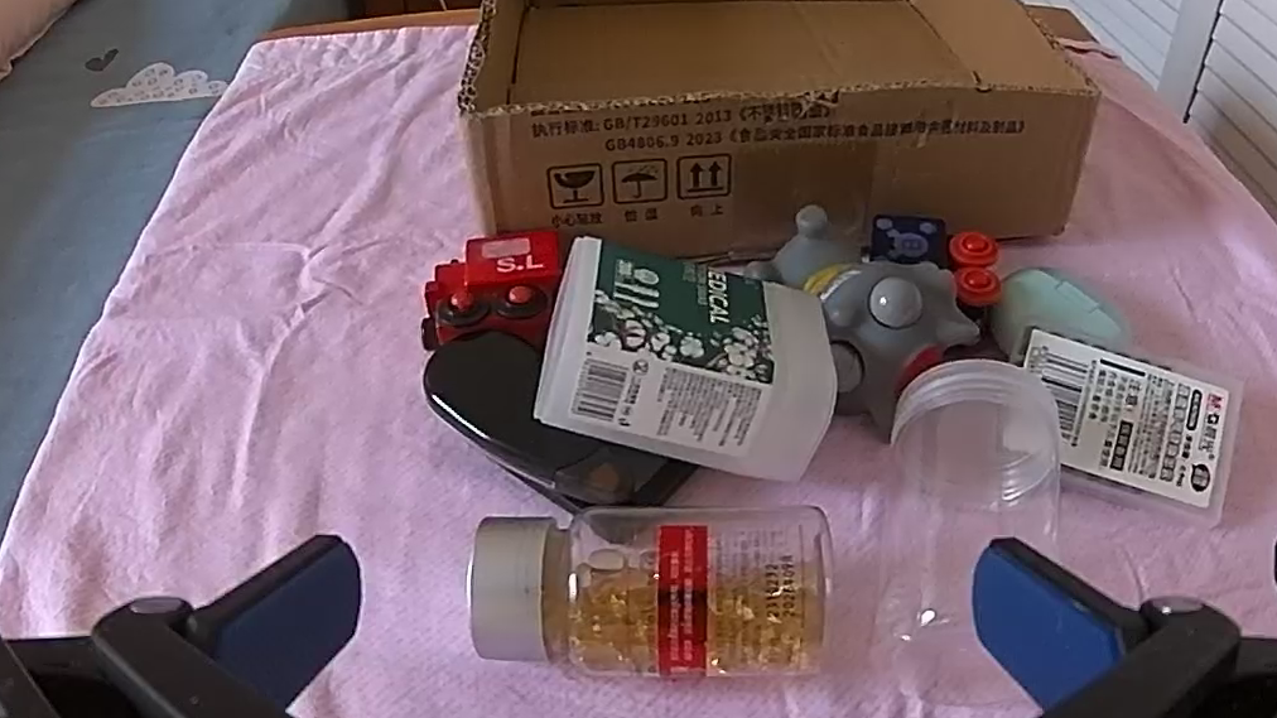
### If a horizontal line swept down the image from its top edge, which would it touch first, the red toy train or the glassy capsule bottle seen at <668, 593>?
the red toy train

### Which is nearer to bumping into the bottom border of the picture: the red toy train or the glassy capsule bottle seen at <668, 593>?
the glassy capsule bottle

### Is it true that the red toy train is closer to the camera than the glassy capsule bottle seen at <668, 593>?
no

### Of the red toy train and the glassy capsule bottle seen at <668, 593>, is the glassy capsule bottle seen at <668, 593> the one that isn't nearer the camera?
no

